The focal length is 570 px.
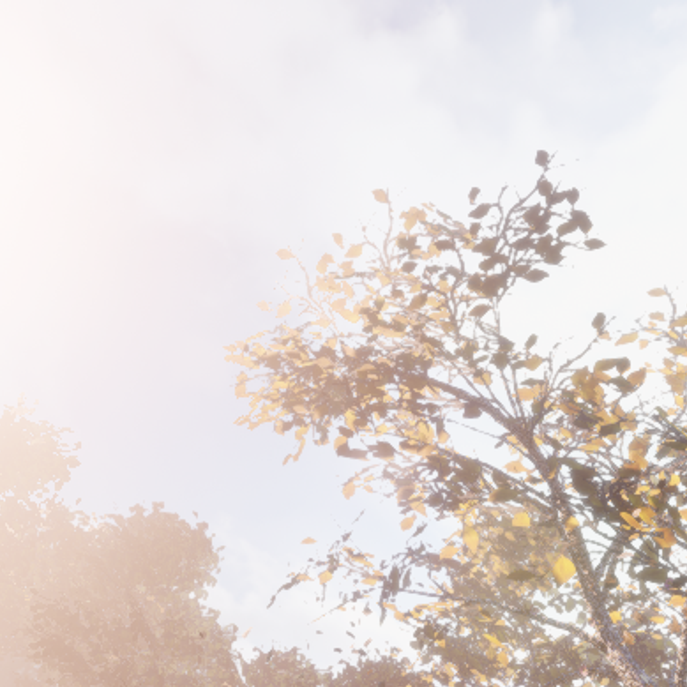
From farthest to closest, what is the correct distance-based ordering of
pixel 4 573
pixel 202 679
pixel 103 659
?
pixel 4 573
pixel 202 679
pixel 103 659

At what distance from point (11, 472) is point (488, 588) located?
169ft

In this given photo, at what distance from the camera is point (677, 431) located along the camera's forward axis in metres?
16.1

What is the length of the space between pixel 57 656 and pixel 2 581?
1417 cm

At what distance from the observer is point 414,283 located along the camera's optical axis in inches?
804

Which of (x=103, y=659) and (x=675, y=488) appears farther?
(x=103, y=659)

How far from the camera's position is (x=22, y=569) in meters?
54.9

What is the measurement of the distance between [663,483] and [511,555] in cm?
3004

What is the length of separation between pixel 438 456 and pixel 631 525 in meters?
8.20

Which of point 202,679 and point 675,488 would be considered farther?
point 202,679

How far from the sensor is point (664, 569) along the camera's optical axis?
17.7 m

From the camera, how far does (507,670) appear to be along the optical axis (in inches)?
1937

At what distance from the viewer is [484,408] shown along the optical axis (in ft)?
76.6

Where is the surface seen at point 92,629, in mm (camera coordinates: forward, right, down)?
(42252, -20836, 23823)

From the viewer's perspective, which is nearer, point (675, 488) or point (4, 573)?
point (675, 488)

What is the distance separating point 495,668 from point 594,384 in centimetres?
2737

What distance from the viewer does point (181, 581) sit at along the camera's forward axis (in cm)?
5050

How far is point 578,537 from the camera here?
23.2 metres

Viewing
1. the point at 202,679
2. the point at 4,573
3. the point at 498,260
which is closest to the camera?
the point at 498,260

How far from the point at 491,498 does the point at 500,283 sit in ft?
23.5

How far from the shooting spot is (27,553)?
53.9 m

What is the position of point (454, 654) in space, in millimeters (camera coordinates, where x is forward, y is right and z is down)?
(36848, 7437, 21164)

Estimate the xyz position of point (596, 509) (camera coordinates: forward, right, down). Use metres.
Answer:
(16.55, 7.11, 4.86)
